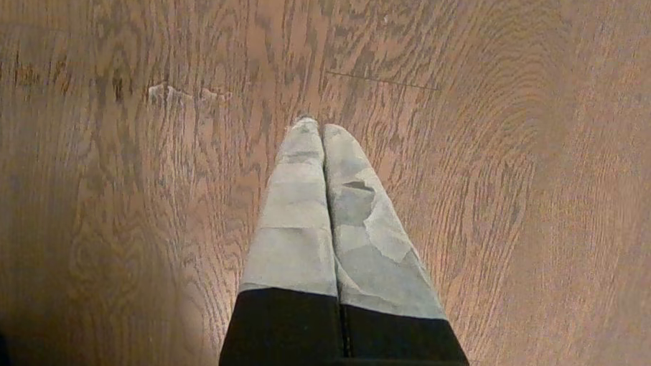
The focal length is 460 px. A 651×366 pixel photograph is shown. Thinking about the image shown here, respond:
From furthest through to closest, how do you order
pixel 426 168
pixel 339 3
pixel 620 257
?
pixel 620 257, pixel 426 168, pixel 339 3

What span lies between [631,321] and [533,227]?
18.0 centimetres

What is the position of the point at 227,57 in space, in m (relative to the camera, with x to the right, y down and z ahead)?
(-0.106, -0.135, 0.485)

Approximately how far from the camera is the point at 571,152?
1.827ft

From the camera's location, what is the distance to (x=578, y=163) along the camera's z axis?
561 millimetres

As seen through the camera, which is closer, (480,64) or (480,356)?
(480,64)

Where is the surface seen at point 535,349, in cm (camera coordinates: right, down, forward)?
(25.7, 20.4, 61.0)

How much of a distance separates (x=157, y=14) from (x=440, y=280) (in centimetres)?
44.2

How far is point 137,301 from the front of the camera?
0.54 meters

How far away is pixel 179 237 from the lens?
52.6cm

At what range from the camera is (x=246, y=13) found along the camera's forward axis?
1.563ft

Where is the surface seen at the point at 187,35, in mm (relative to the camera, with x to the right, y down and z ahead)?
(-147, -157, 474)

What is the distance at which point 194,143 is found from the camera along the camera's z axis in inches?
19.77

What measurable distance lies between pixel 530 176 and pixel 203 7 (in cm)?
41.2

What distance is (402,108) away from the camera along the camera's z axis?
0.52m

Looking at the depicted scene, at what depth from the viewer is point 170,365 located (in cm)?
56.5

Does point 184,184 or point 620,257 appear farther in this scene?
point 620,257

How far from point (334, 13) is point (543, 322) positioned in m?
0.45

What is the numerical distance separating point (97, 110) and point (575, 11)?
53.1 cm

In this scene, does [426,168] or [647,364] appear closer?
[426,168]

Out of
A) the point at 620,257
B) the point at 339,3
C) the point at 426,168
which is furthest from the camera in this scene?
the point at 620,257

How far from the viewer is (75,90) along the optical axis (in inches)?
18.60

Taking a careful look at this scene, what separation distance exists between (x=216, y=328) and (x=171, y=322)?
55 mm
